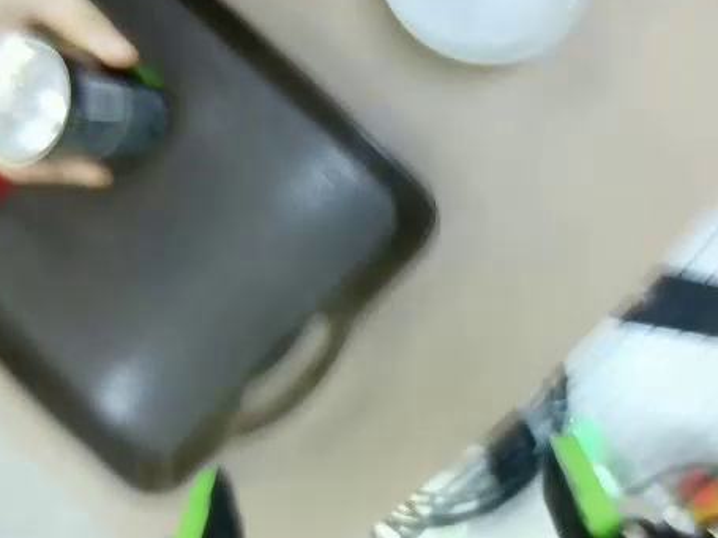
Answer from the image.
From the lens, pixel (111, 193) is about 32.7 cm away.
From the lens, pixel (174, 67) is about 31.6 cm away.
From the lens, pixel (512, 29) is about 29.5 cm away.
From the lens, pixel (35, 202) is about 32.3 cm away.
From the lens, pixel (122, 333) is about 34.3 cm away.
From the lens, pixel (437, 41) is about 29.7 cm away.
